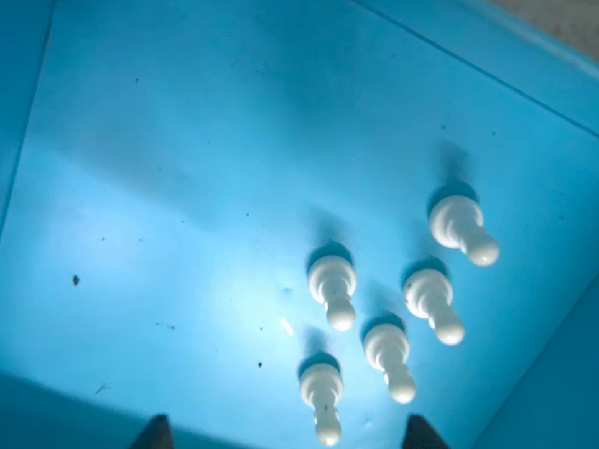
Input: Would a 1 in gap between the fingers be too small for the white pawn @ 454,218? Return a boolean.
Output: false
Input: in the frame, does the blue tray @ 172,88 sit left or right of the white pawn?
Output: left
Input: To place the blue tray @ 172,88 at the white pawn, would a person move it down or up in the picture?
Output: down
